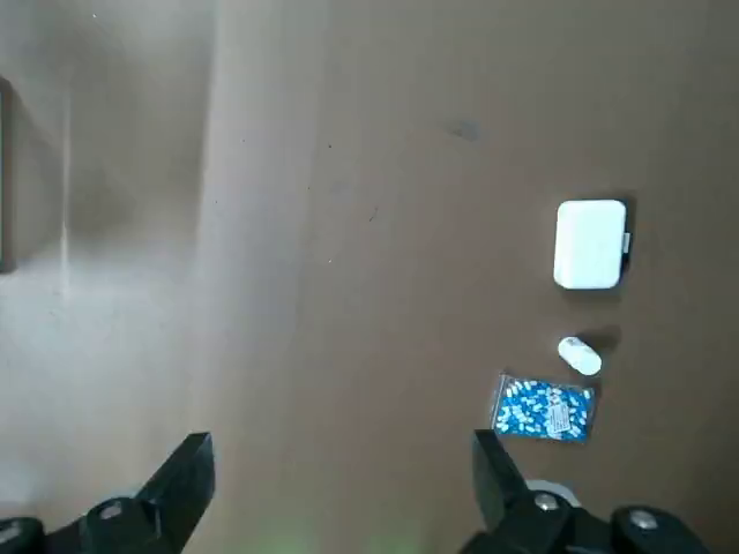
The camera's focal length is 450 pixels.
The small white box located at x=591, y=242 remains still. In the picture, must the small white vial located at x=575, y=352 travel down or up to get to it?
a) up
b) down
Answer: a
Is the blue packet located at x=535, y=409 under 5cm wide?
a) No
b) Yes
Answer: a
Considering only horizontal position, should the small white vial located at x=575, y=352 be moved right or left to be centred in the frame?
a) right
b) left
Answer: b
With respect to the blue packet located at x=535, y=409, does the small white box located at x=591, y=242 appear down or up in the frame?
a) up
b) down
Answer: a
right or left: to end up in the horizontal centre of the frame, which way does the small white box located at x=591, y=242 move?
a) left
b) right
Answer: a
